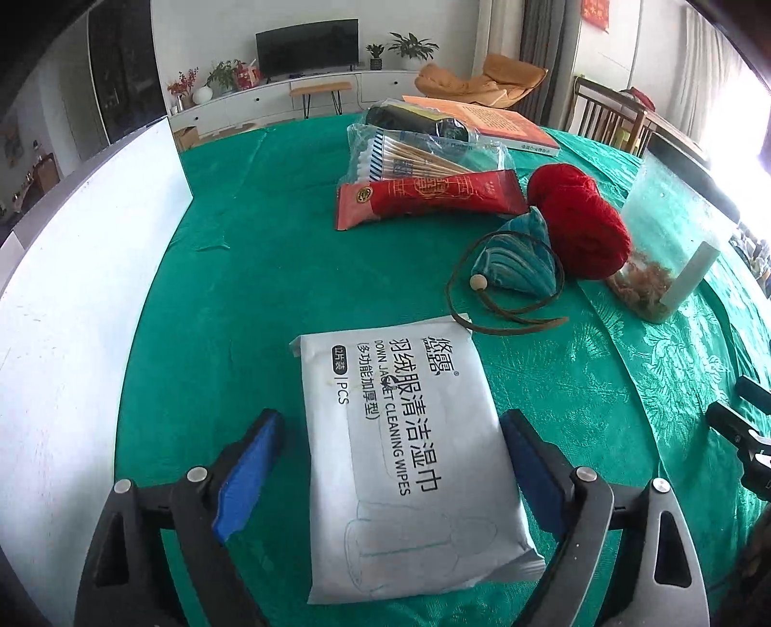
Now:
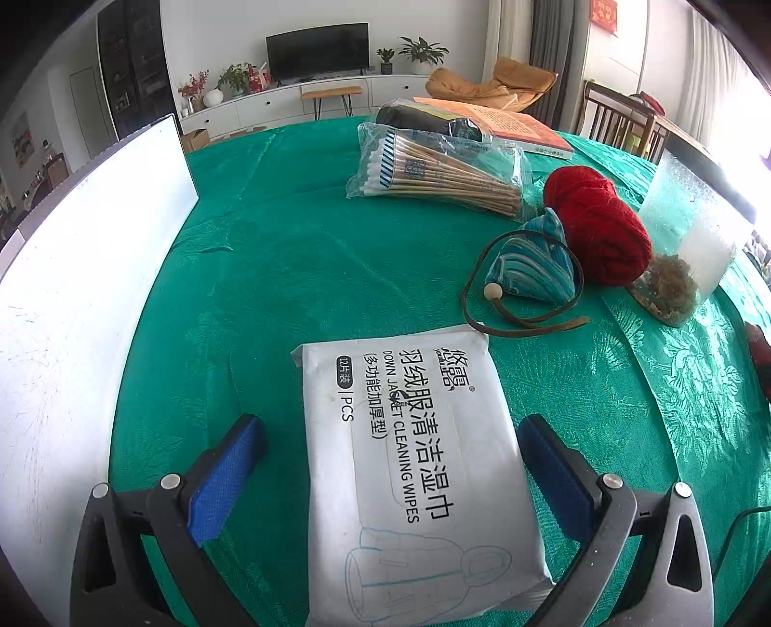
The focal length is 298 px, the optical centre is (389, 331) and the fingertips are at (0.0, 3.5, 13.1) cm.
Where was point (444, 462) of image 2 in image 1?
[432, 439]
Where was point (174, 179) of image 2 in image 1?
[169, 180]
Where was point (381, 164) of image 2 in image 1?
[371, 165]
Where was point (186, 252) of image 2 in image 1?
[183, 250]
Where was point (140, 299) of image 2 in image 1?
[141, 296]
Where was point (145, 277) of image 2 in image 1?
[145, 275]
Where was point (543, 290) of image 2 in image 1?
[526, 282]
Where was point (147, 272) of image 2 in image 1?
[146, 270]
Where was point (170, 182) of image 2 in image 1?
[166, 183]
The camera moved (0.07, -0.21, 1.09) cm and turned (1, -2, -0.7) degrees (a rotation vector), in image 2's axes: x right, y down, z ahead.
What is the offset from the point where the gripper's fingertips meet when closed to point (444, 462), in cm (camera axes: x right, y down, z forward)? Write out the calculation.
Match in image 1: (432, 439)
Lens distortion: too large to triangulate
Depth: about 8.6 cm
Right of the camera: about 1.7 cm
Down from the camera: about 4.1 cm
Offset = (right, down, depth) - fingertips = (1.7, 4.1, 8.6) - (0.0, 3.5, 13.1) = (1.7, 0.6, -4.5) cm
Between the fingers? maybe
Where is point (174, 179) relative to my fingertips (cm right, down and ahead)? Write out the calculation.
Match in image 1: (169, 180)
Lens distortion: too large to triangulate
Depth: about 18.7 cm
Right of the camera: about -19.3 cm
Down from the camera: about -13.6 cm
Offset = (right, down, depth) - fingertips = (-19.3, -13.6, 18.7) - (0.0, 3.5, 13.1) = (-19.3, -17.1, 5.6) cm
Between the fingers? no
